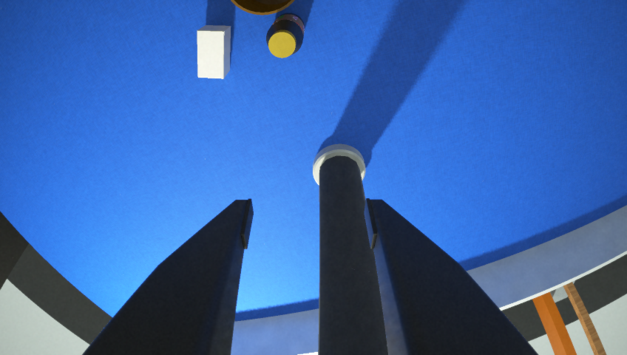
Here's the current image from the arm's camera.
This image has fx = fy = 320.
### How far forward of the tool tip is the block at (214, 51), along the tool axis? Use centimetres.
approximately 34.2 cm

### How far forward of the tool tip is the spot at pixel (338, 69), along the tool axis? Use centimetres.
approximately 37.9 cm

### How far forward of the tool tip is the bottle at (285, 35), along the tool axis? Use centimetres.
approximately 27.3 cm

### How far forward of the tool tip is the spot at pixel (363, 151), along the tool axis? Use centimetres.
approximately 37.8 cm

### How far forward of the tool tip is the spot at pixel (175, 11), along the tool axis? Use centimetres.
approximately 38.2 cm

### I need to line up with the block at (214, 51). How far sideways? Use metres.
left 0.128 m

